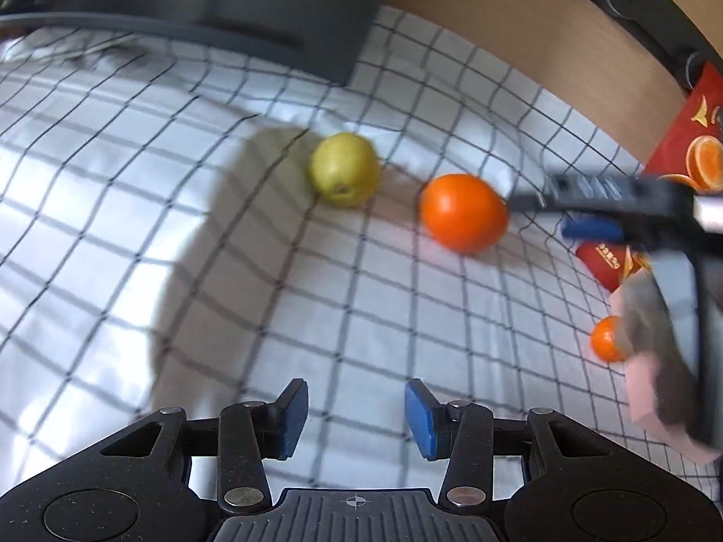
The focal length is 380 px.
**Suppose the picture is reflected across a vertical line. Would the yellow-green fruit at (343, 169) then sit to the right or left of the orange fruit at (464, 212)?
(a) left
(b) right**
b

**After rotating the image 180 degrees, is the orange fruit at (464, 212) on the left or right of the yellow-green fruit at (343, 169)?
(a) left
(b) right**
a

